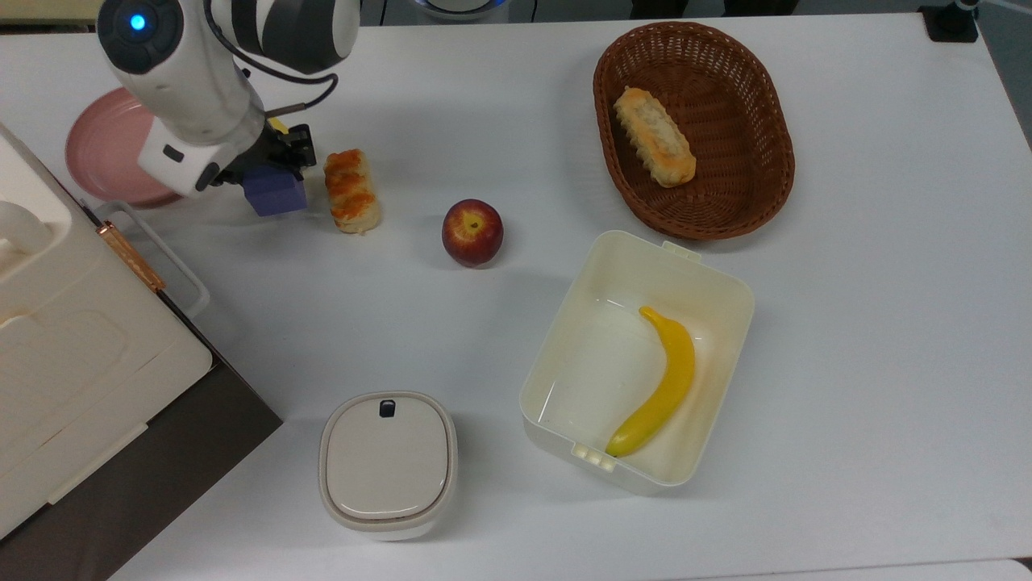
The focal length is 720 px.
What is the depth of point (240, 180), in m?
0.858
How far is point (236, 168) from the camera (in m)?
0.758
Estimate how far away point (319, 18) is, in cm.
59.8
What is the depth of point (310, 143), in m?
0.805
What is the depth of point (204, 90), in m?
0.597
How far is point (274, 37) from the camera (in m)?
0.609
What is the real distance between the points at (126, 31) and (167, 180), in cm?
16.8
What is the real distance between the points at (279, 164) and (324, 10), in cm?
26.3
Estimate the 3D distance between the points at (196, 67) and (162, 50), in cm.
2.9
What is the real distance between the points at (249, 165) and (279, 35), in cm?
19.2
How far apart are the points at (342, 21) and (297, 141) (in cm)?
22.4
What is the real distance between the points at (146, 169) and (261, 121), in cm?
11.7
